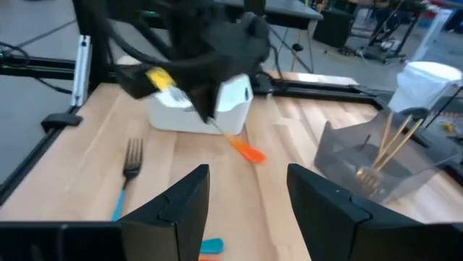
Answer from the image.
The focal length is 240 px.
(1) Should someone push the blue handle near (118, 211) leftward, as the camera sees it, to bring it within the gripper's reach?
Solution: no
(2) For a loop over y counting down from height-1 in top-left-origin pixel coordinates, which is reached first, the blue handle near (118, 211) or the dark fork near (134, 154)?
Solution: the blue handle
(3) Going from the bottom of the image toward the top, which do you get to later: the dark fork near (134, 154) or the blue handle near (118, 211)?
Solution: the dark fork
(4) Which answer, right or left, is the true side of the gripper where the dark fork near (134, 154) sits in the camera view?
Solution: left
